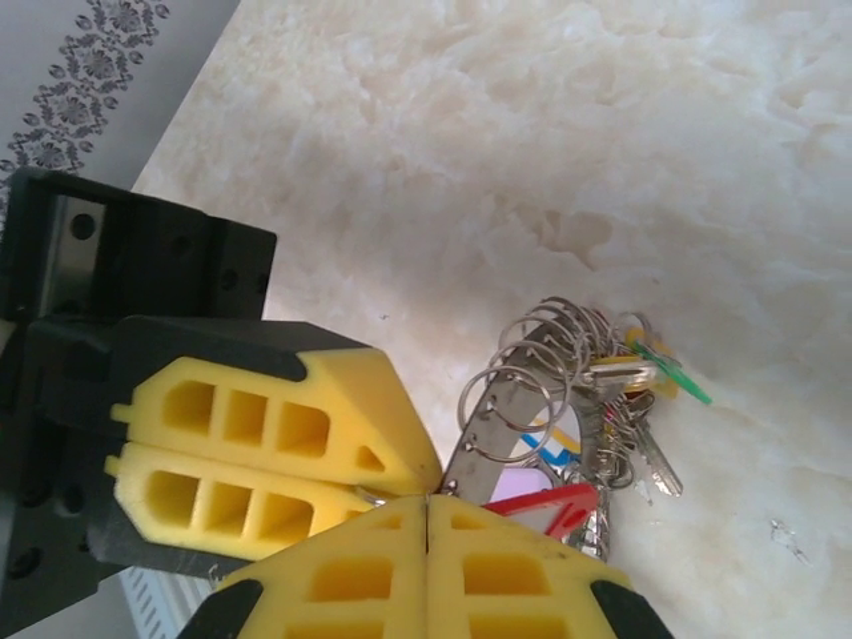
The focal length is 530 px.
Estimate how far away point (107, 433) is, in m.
0.107
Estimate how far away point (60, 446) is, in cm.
11.6
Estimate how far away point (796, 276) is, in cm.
21.3
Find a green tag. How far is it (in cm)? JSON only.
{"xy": [672, 372], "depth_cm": 22.9}
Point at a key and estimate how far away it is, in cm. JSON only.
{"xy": [667, 479], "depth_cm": 22.0}
